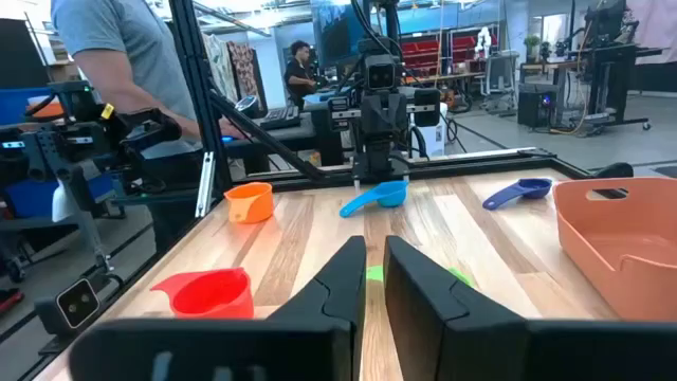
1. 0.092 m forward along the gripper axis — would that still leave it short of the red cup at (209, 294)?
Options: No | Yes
Yes
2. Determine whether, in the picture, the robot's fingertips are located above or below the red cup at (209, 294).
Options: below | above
above
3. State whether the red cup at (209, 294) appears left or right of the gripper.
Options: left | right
left
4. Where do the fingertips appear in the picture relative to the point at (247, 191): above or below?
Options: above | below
below
